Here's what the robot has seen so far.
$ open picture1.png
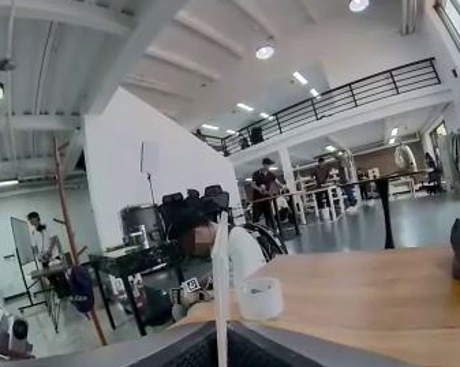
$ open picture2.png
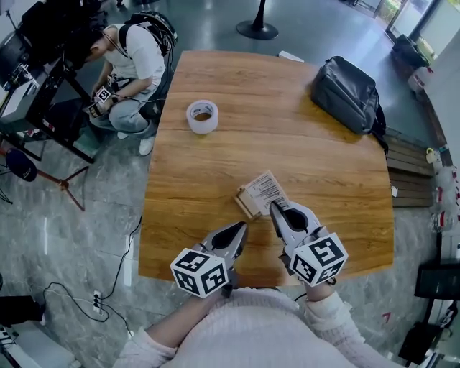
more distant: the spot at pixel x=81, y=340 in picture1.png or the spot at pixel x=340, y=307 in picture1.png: the spot at pixel x=81, y=340 in picture1.png
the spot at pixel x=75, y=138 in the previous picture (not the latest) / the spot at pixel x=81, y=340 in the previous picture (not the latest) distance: 2.78 m
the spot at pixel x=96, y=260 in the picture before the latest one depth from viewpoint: 1.56 m
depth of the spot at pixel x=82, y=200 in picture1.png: 3.88 m
